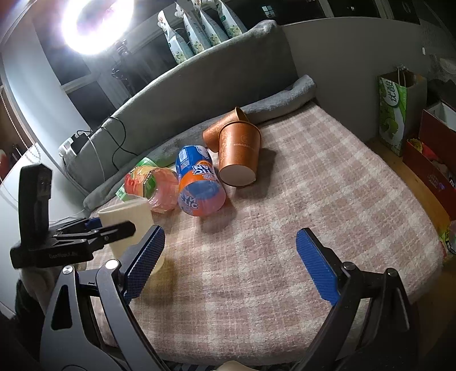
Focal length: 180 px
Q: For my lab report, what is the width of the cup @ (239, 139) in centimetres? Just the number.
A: 5.6
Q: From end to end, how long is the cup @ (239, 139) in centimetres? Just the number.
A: 10.2
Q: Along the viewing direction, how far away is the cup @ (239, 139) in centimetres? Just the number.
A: 24.7
